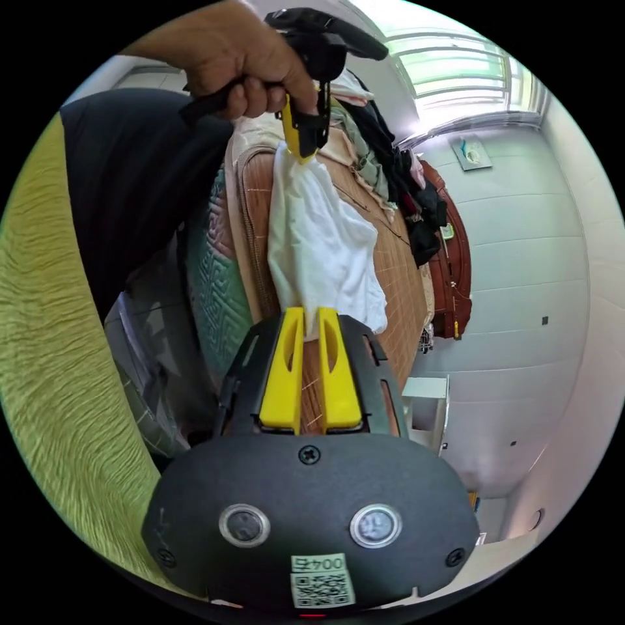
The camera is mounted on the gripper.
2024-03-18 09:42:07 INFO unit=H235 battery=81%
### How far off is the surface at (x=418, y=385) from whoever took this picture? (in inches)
84.0

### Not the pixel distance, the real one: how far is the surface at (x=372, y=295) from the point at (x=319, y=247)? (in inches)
12.8

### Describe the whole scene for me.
A fisheye view shows a black gripper with yellow jaws in a pale-walled room with a bright window. A white cloth lies on a brown surface with a pattern of thin lines, and a person's hand holds another black and yellow device at the far end of it. Dark and light clothes or fabrics are piled nearby, and a yellow-green textured fabric fills the left edge.

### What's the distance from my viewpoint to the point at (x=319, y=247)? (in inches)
11.3

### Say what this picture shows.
A wide-angle view from a gripper with yellow jaws shows a white cloth on a brown surface, with a hand holding a second yellow-jawed device at the cloth's far end.

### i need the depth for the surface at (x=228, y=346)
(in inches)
11.1

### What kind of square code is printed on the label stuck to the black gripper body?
A QR code

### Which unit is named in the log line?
H235

